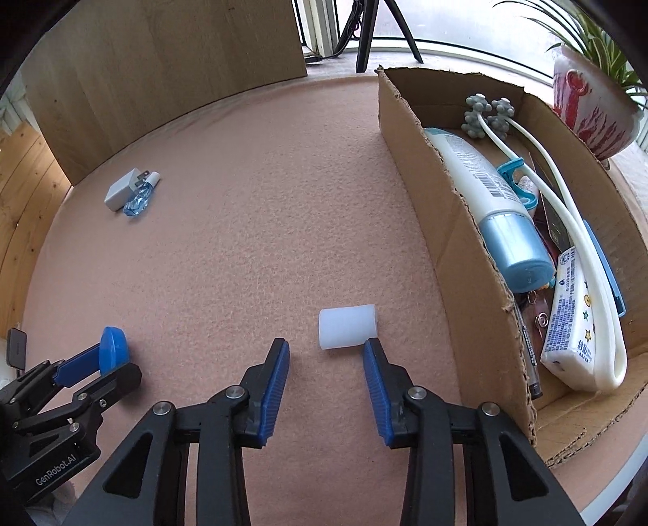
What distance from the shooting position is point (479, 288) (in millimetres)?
82

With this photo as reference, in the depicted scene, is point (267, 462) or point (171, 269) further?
point (171, 269)

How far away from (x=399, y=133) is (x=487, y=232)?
0.293ft

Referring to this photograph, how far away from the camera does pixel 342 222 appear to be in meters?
0.153

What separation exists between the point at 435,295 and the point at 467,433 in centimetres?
8.0

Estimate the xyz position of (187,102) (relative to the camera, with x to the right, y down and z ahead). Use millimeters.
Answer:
(-216, -280, 271)

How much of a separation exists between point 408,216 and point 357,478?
15.4cm

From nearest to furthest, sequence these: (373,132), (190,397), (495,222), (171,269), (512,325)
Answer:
(512,325)
(495,222)
(190,397)
(171,269)
(373,132)

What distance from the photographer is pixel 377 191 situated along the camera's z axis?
6.30 inches

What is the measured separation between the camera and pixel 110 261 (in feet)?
0.588

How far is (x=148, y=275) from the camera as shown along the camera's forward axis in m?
0.163

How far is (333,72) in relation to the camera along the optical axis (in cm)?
26.8

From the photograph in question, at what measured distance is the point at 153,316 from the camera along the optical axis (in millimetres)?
147

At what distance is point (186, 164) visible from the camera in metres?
0.212

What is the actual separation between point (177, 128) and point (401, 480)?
0.437 metres

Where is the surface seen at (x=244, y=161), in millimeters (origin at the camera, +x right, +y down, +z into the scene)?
(-71, -105, 194)

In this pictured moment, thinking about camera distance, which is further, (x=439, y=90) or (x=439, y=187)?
(x=439, y=90)
